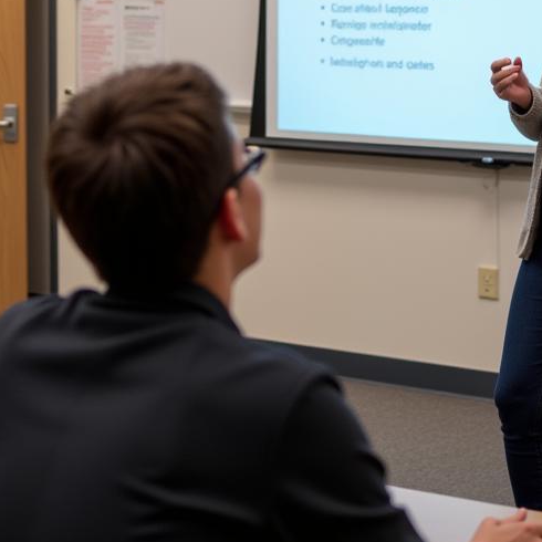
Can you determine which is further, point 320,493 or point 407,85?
point 407,85

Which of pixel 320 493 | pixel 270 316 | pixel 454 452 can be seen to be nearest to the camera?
pixel 320 493

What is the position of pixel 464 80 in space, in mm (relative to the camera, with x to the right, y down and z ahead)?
(693, -684, 5013)

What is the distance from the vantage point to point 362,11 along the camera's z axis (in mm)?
5212

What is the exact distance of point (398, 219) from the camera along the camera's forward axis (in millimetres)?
5315

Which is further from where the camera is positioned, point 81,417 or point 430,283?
point 430,283

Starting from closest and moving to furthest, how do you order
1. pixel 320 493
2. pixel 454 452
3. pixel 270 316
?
1. pixel 320 493
2. pixel 454 452
3. pixel 270 316

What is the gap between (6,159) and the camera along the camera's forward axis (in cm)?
611

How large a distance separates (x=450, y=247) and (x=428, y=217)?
5.4 inches

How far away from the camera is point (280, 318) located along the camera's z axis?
570 centimetres

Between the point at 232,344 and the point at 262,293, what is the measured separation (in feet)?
14.5

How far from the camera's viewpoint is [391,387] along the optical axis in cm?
539

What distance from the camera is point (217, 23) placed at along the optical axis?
5.67 metres

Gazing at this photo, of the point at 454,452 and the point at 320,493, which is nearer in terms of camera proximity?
the point at 320,493

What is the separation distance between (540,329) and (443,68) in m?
2.22

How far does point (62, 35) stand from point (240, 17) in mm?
945

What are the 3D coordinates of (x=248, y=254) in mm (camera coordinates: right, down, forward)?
(-23, -16, 1429)

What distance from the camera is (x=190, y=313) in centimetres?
134

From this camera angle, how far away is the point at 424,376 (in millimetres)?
5348

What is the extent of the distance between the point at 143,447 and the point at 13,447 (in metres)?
0.14

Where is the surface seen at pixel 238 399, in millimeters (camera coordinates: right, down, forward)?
(-29, 113, 1251)

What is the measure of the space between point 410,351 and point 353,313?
0.92 ft

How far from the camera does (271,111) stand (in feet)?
18.1
